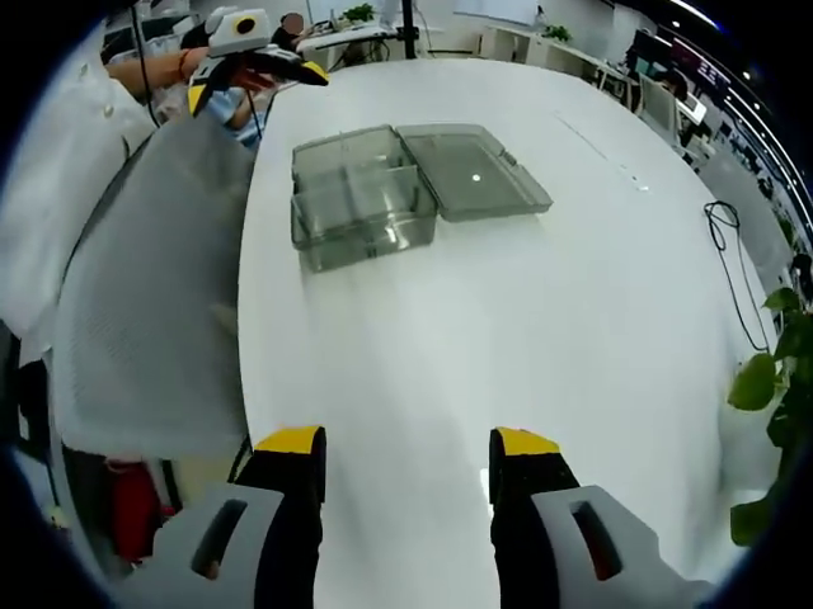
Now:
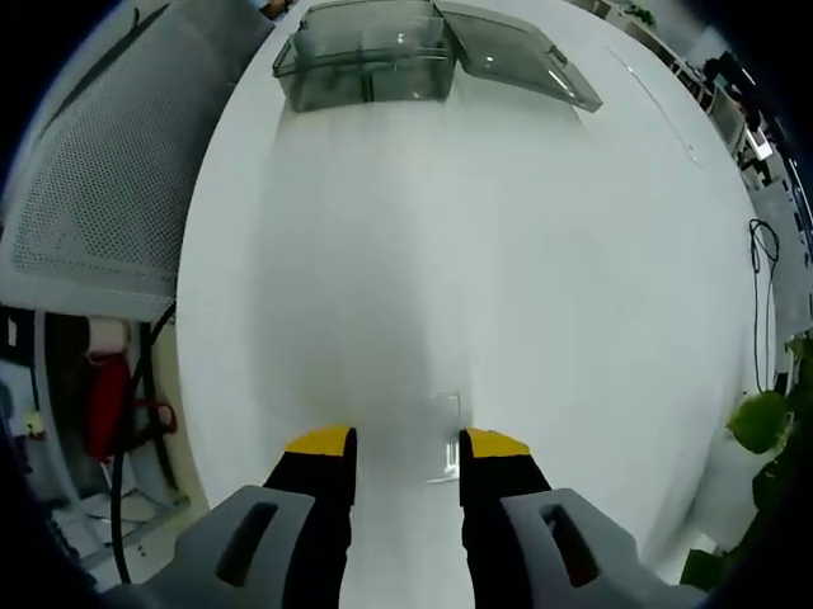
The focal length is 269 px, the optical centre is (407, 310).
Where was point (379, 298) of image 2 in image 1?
[424, 419]
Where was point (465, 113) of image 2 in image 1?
[449, 247]
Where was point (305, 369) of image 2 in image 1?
[381, 477]
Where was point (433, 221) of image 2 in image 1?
[448, 354]
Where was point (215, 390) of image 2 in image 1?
hidden
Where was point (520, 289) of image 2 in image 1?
[518, 385]
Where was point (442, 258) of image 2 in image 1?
[460, 380]
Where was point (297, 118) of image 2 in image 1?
[317, 276]
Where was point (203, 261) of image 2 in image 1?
[271, 408]
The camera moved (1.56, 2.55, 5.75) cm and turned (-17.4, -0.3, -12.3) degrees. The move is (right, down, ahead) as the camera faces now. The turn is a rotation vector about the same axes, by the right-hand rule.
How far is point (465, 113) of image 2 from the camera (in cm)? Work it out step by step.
In image 1: (449, 247)
Lens distortion: too large to triangulate
Depth by eye ≈ 14.4 cm
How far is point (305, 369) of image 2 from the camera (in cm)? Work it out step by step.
In image 1: (381, 477)
Lens distortion: too large to triangulate
Depth by eye ≈ 12.2 cm
